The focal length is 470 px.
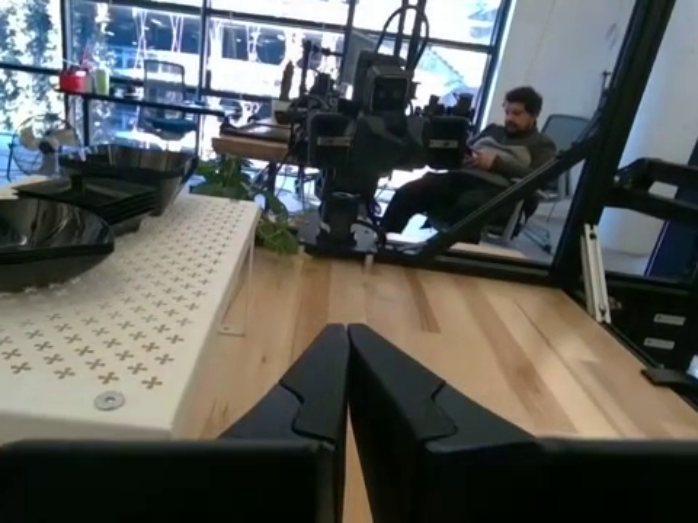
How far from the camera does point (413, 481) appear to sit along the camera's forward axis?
0.063 m

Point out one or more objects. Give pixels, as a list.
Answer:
- round plate (2, 238)

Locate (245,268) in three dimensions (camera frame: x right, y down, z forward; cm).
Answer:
(-14.4, 0.9, 64.1)

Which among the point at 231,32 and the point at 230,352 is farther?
the point at 231,32

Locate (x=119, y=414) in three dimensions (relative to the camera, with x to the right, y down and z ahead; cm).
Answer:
(-7.4, 5.0, 14.5)

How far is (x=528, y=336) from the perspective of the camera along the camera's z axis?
586 mm

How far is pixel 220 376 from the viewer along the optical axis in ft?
1.316

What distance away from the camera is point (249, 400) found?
37.8 cm

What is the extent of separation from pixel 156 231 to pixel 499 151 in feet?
9.253

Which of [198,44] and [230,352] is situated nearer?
[230,352]

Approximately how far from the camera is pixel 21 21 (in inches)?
148.75

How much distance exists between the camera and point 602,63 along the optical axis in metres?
3.768

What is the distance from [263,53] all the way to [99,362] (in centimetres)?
442.3

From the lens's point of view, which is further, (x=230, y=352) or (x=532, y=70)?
(x=532, y=70)

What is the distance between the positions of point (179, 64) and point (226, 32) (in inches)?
19.74

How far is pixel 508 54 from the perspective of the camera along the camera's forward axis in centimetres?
380.1

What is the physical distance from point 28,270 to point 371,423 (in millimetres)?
187

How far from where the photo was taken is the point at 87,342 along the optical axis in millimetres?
180
